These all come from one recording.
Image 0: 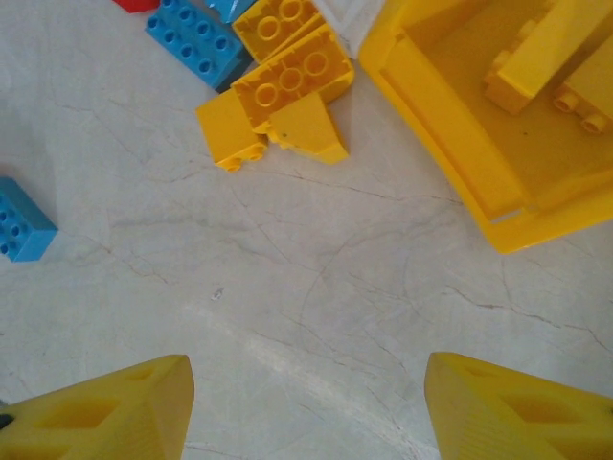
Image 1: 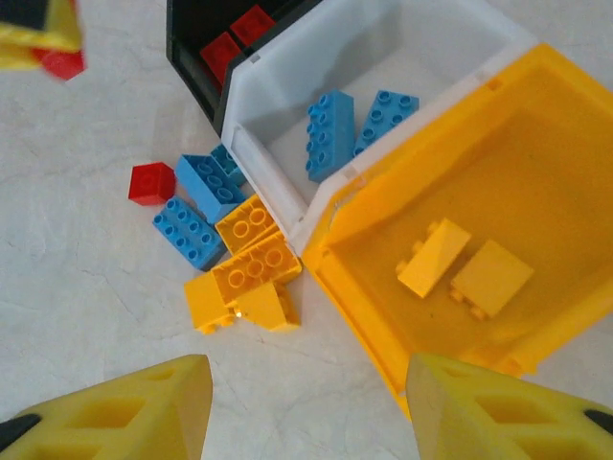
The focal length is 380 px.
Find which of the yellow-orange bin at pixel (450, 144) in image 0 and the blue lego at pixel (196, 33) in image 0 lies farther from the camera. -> That would be the blue lego.
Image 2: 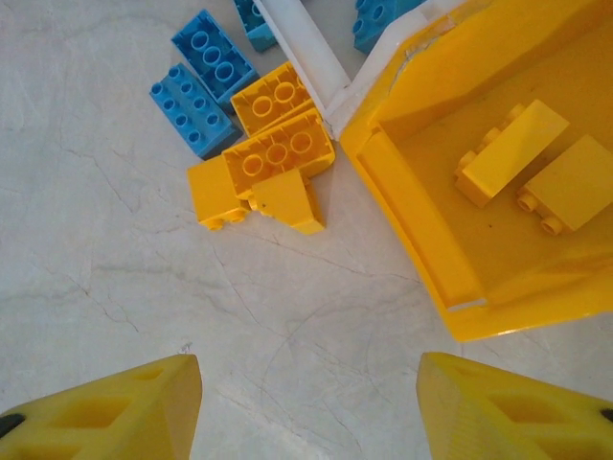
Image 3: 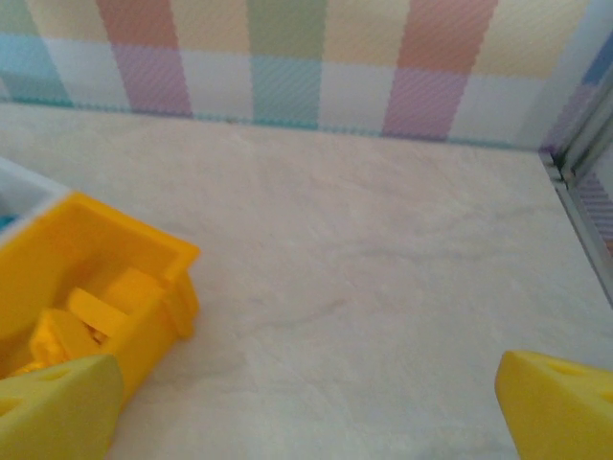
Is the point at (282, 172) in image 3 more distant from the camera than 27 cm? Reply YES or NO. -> YES
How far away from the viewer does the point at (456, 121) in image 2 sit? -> It's 21.5 cm away.
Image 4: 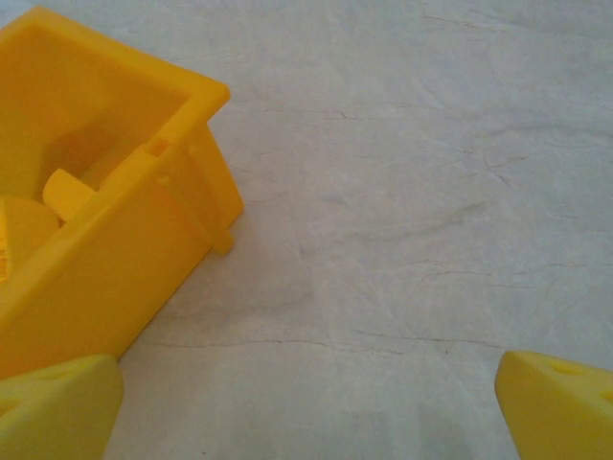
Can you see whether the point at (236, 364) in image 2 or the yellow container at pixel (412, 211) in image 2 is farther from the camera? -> The point at (236, 364) in image 2 sits farther back.
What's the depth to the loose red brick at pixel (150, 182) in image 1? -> I'd estimate 32.5 cm.
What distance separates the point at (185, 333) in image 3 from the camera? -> Maybe 28.6 cm.
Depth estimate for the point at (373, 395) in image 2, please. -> Roughly 20.8 cm from the viewpoint.
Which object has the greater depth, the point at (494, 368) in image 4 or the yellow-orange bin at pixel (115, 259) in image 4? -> The point at (494, 368) in image 4, it's more distant.
